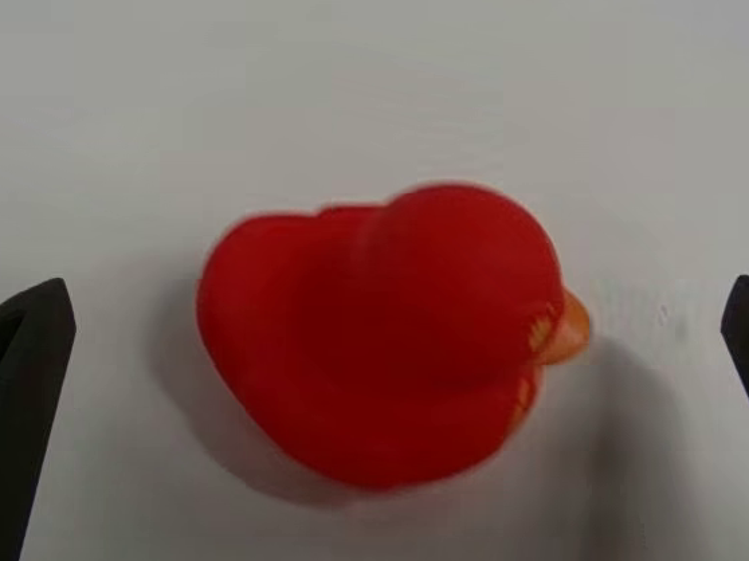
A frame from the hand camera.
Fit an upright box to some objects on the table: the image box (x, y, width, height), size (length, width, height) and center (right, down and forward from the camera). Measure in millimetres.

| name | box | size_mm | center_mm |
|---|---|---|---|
| red rubber duck | [196, 184, 393, 307] | [52, 33, 40] | [-2, 9, 121] |

